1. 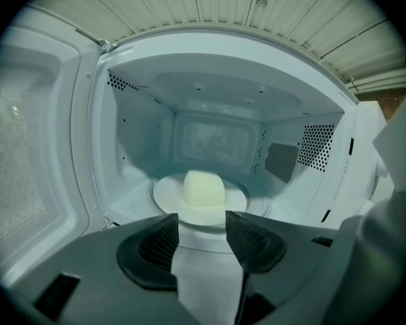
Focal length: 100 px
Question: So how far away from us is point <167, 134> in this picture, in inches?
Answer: 12 in

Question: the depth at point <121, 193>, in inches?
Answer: 5 in

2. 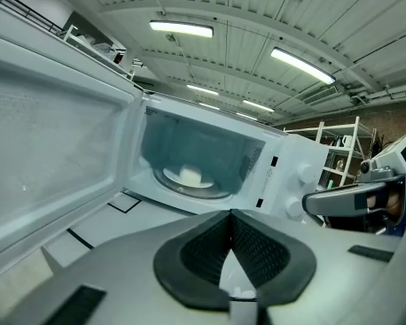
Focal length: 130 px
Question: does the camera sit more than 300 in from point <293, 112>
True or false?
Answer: false

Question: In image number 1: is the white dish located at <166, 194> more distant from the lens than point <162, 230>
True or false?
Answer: true

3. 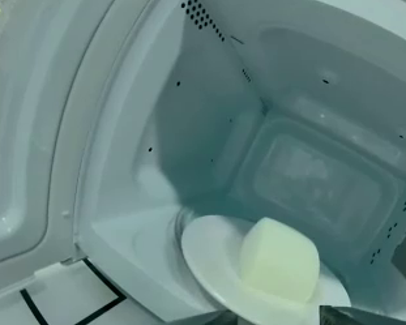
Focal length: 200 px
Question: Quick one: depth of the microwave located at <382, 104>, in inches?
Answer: 5 in

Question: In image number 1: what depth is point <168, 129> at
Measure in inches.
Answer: 12 in

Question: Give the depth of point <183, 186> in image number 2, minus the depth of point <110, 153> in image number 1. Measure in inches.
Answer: 9 in

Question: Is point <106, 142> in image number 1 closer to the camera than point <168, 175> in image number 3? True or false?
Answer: true

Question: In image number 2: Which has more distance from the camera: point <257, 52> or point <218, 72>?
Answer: point <218, 72>

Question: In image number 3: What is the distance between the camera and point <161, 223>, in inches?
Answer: 7 in

